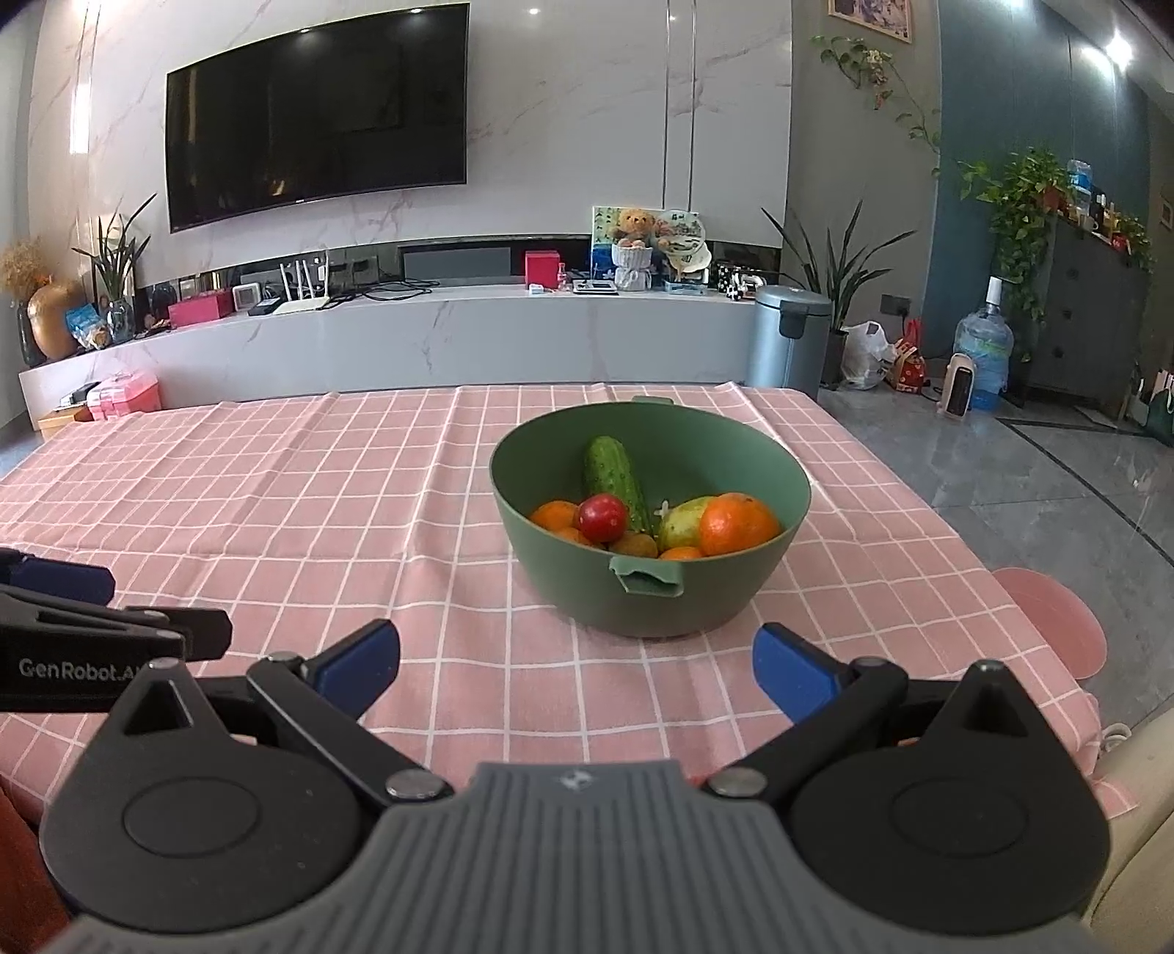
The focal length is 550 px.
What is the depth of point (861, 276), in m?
1.507
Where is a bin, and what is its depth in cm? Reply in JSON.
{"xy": [793, 338], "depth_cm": 143.8}
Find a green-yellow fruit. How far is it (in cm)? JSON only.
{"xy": [682, 516], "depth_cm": 31.2}
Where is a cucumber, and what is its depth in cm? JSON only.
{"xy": [613, 473], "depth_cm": 35.7}
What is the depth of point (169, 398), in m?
1.644
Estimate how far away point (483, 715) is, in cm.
25.5
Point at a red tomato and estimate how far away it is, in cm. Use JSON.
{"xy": [602, 516], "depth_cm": 28.8}
